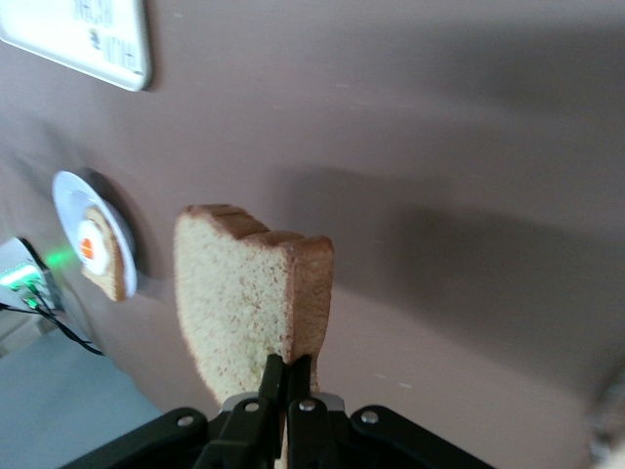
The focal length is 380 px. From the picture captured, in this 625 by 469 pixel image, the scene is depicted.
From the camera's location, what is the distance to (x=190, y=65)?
0.354 m

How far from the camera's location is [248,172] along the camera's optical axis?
365mm

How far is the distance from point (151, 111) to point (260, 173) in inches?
6.57

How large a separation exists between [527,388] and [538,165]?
16.8cm

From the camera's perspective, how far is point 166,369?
749 mm

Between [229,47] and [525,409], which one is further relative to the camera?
[229,47]

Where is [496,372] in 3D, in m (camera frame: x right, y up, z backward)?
(0.140, -0.105, -0.289)

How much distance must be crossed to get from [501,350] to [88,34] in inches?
20.91

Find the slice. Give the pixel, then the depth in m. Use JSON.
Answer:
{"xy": [249, 308], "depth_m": 0.167}

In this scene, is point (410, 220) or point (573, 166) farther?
point (410, 220)

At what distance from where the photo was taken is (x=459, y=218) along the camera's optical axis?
259mm

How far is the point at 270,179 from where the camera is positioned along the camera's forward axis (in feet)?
1.153

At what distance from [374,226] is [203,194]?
21.4cm

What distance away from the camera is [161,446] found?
9.8cm

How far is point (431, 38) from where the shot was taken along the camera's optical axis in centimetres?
22.4

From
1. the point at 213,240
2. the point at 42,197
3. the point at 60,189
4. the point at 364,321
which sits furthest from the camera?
the point at 42,197

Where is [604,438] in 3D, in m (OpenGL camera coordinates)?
(0.196, -0.137, -0.254)

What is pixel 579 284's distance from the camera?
0.230m
